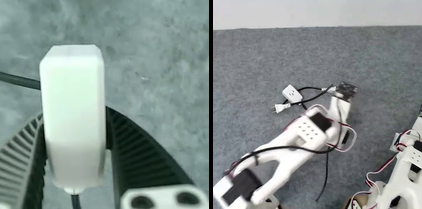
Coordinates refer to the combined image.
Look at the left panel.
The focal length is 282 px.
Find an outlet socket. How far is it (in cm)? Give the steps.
Pixel: (72, 85)
Opposite edges: (43, 120), (105, 118)
Size in the image = √((105 - 43)² + (120 - 118)²) = 62 px
True size ≈ 2.2 cm
Distance = focal length · true size / size in the image = 282 · 2.2 / 62 = 10.0 cm
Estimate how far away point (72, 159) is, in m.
0.104
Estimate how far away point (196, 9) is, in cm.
18.0
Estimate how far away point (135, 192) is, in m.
0.076
